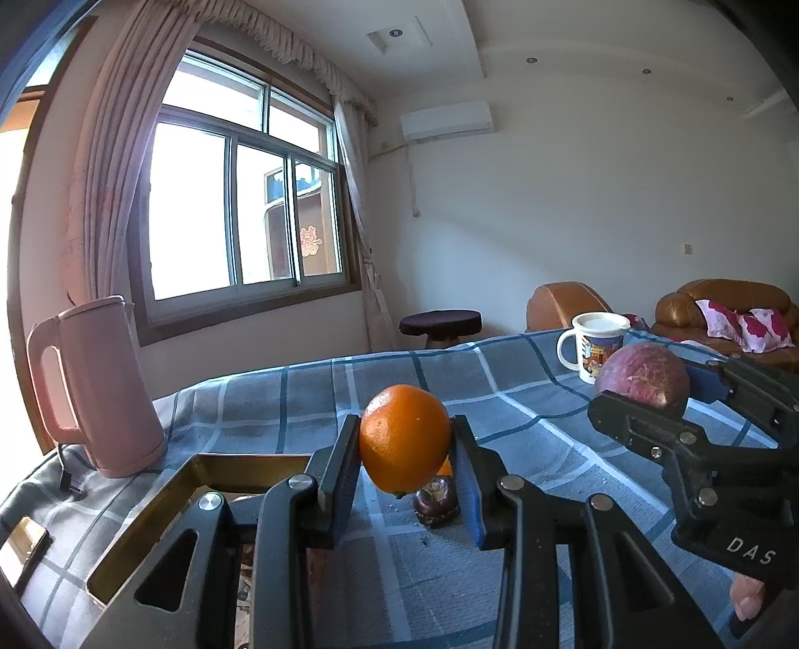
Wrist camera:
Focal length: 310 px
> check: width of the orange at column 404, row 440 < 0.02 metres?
no
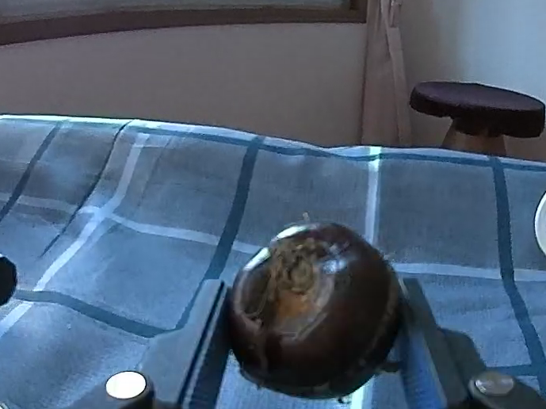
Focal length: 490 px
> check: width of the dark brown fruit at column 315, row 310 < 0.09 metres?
yes
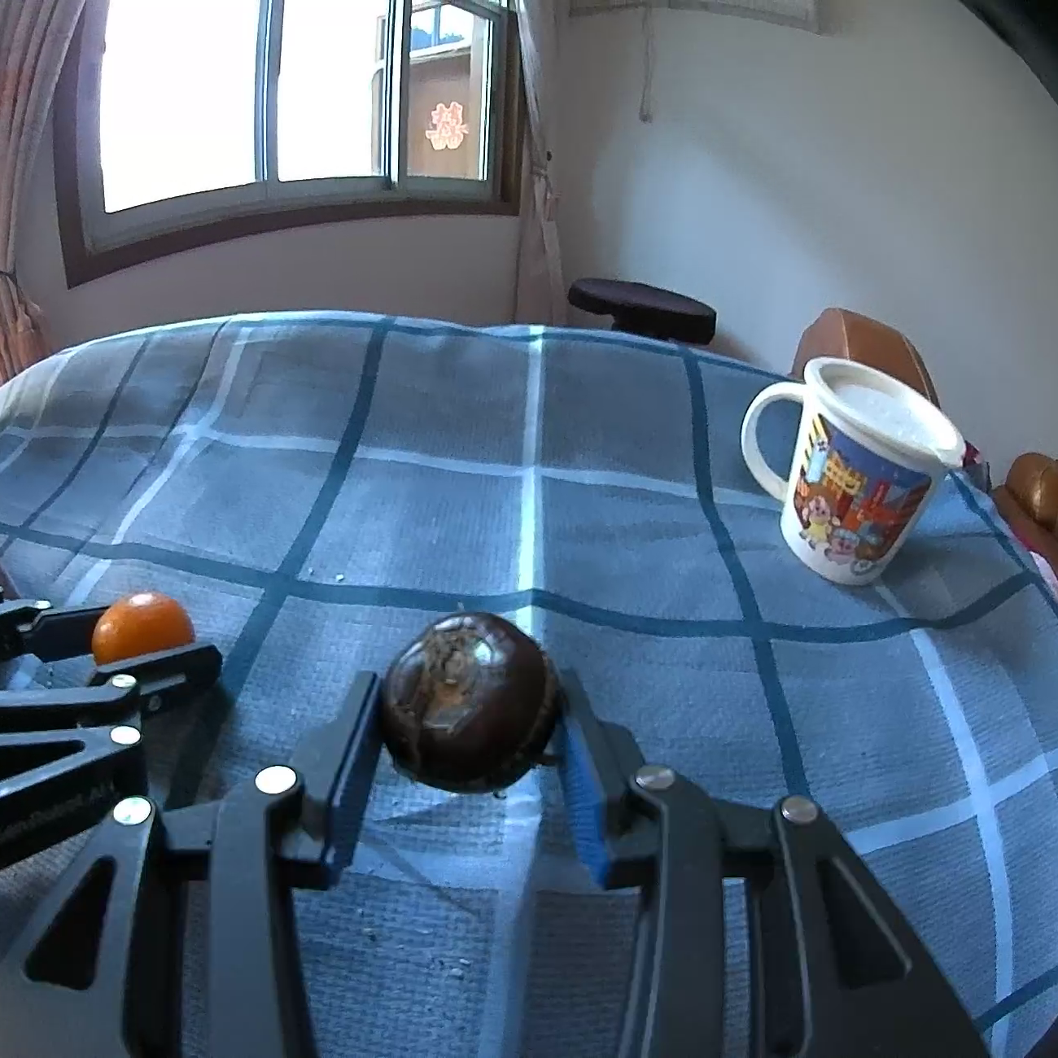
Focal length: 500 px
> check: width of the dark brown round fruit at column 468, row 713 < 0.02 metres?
no
